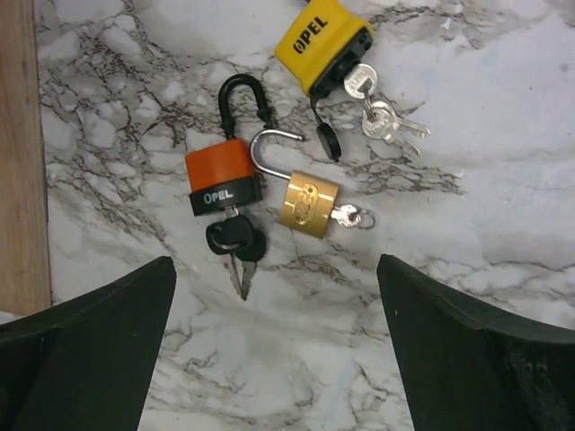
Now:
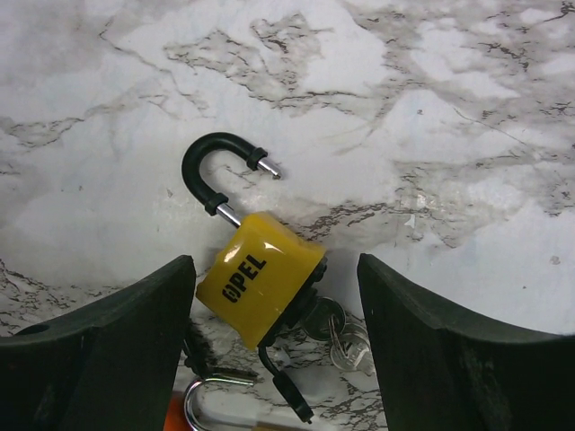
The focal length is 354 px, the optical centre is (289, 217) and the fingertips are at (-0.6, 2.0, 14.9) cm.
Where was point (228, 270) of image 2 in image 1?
[300, 28]
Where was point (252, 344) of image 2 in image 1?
[308, 86]
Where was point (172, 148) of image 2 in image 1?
out of view
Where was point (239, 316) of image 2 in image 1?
[302, 64]
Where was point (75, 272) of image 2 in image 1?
[191, 46]
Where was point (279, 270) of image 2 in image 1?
[336, 29]
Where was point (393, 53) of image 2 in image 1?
out of view
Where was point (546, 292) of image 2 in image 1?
[549, 94]
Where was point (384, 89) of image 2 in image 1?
out of view
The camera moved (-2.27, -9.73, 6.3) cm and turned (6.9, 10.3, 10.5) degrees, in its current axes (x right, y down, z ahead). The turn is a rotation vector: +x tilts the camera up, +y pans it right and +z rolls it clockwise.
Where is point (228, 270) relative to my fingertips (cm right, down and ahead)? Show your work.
Same point in image 1: (300, 28)
Lens distortion: small
With the camera's turn undone = (300, 28) rotated by (-6.9, -10.3, -10.5) degrees = (208, 83)
Shift in y = 83 - 270 = -187 px
Pixels from centre = 83 - 217 = -134 px
Depth = (focal length * move down - pixels from centre * move ahead) / shift = (354 * (-9.73) - (-134) * 6.3) / (-187) = (-3444.42 - (-844.2)) / (-187) = -2600.22 / (-187) = 13.9 cm
Right of the camera = (x - centre x) * depth / focal length = (228 - 289) * 13.9 / 354 = -2.4 cm
Down from the camera = (y - centre y) * depth / focal length = (270 - 217) * 13.9 / 354 = 2.1 cm
Offset = (right, down, depth) - fingertips = (-2.4, 2.1, 13.9) - (-0.6, 2.0, 14.9) = (-1.8, 0.1, -1.0) cm
Between the fingers? yes
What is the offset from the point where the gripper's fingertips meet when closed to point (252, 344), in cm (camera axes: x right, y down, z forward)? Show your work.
Same point in image 1: (308, 86)
Lens distortion: small
With the camera's turn undone = (308, 86) rotated by (-6.9, -10.3, -10.5) degrees = (225, 136)
Shift in y = 136 - 344 = -208 px
Pixels from centre = 136 - 217 = -81 px
Depth = (focal length * move down - pixels from centre * move ahead) / shift = (354 * (-9.73) - (-81) * 6.3) / (-208) = (-3444.42 - (-510.3)) / (-208) = -2934.12 / (-208) = 14.1 cm
Right of the camera = (x - centre x) * depth / focal length = (252 - 289) * 14.1 / 354 = -1.5 cm
Down from the camera = (y - centre y) * depth / focal length = (344 - 217) * 14.1 / 354 = 5.1 cm
Offset = (right, down, depth) - fingertips = (-1.5, 5.1, 14.1) - (-0.6, 2.0, 14.9) = (-0.9, 3.1, -0.8) cm
Between the fingers? maybe
